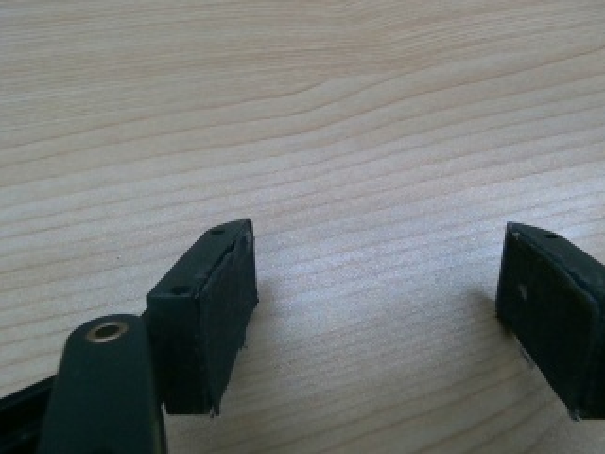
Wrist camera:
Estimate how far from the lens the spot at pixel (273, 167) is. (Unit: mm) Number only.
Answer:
130
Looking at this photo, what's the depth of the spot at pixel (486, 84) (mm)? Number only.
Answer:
143
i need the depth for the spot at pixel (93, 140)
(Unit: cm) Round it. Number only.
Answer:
14
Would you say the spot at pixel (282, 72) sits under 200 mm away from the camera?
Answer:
yep
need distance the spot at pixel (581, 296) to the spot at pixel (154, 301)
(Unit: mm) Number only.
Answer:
68
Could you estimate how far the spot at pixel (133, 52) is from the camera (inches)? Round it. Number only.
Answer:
6
